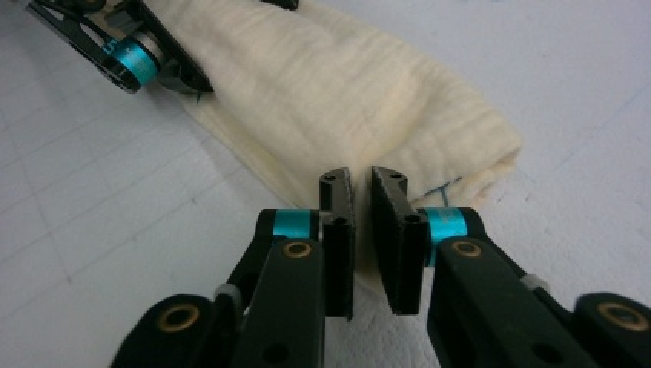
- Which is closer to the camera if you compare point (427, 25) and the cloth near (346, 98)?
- the cloth near (346, 98)
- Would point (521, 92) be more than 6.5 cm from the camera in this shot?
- yes
